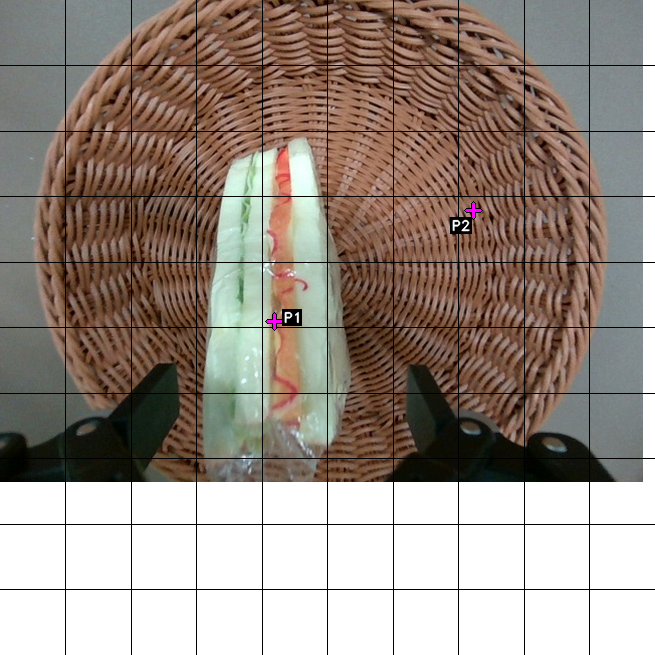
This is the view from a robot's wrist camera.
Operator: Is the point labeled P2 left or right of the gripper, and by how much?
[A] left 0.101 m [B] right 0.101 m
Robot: B
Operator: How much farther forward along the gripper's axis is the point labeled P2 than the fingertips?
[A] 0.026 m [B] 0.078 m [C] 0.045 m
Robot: B
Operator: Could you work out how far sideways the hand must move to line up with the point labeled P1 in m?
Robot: Left 0.007 m.
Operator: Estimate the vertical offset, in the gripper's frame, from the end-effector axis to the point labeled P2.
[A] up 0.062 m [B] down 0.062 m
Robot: A
